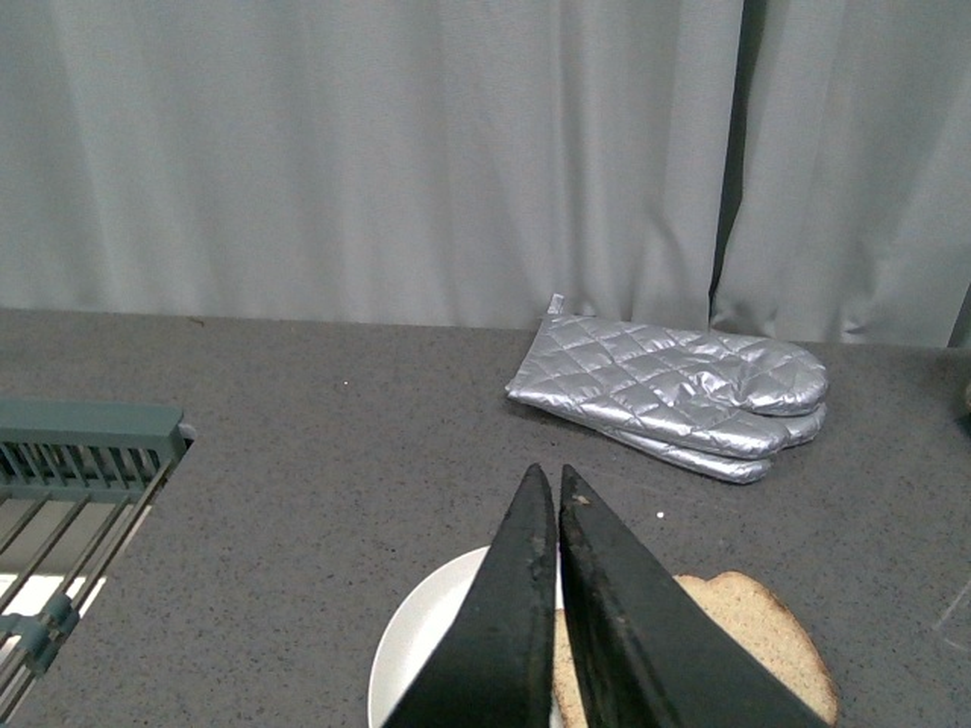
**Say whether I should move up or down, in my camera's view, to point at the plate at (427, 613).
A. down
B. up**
A. down

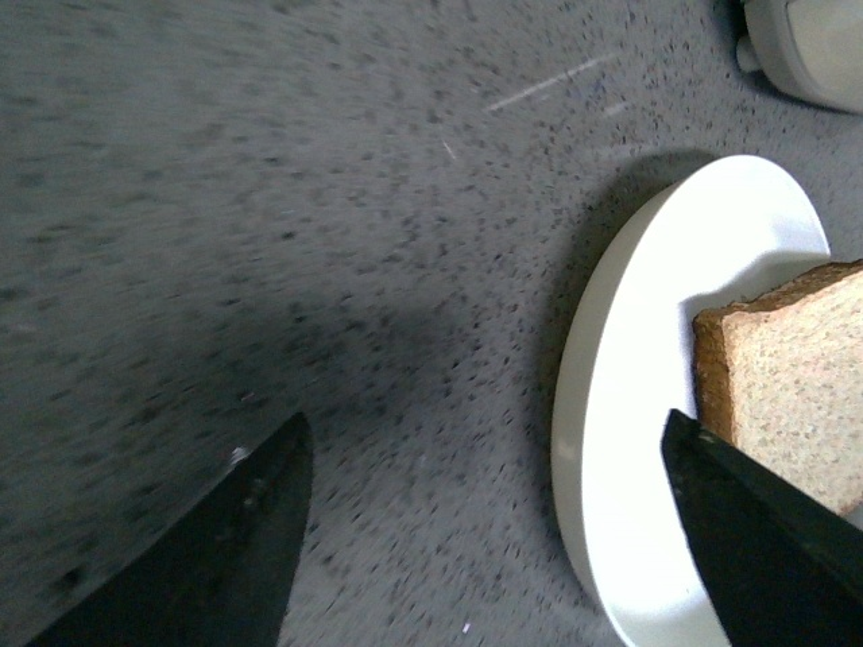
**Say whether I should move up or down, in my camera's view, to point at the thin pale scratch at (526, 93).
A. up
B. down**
A. up

